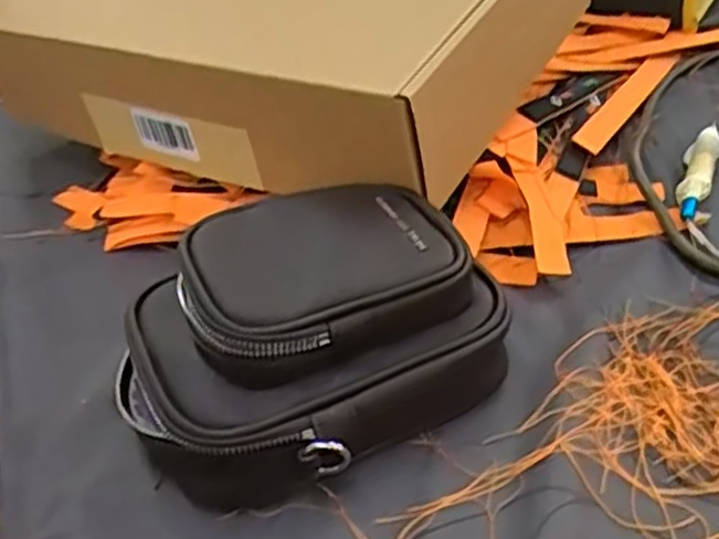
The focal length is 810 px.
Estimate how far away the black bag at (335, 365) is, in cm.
39.3
